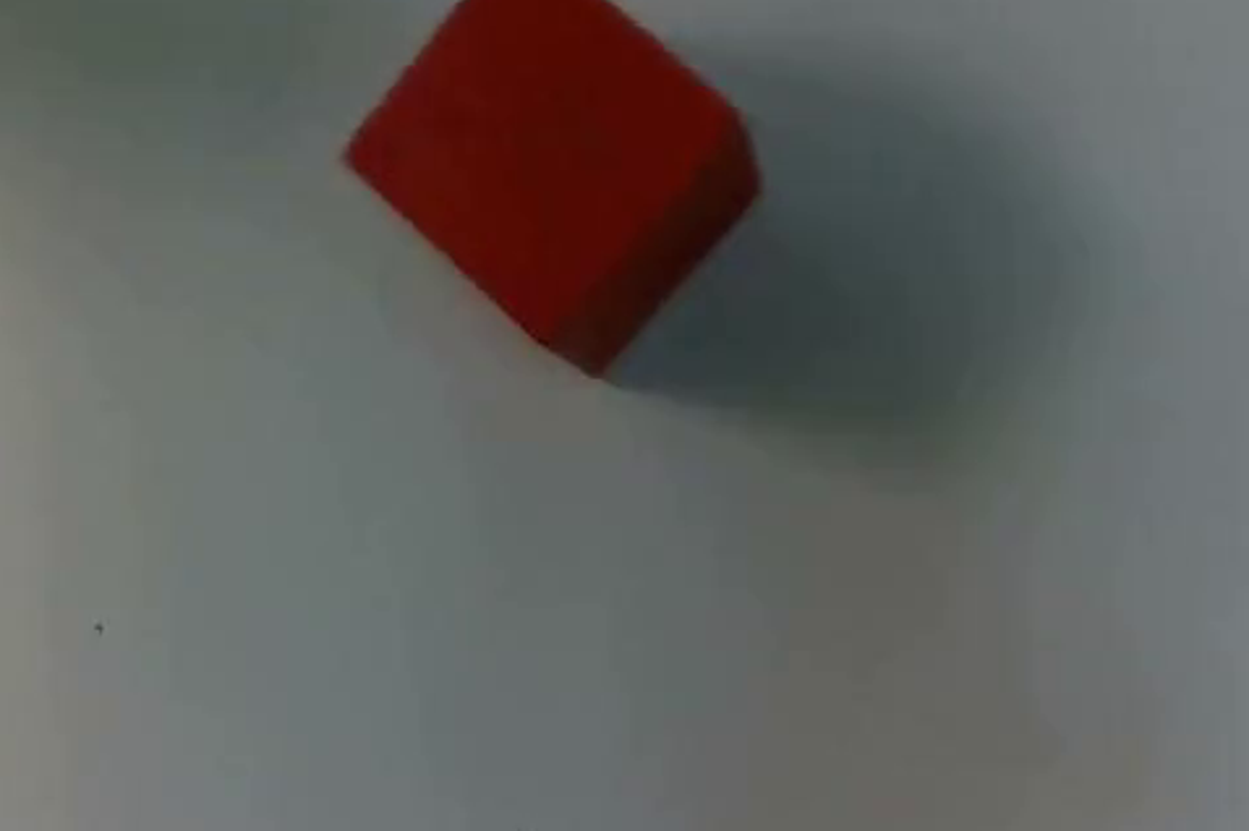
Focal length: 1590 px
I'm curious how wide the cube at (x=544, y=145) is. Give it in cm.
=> I'd put it at 6 cm.
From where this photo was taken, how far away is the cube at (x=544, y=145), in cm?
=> Somewhere near 26 cm.
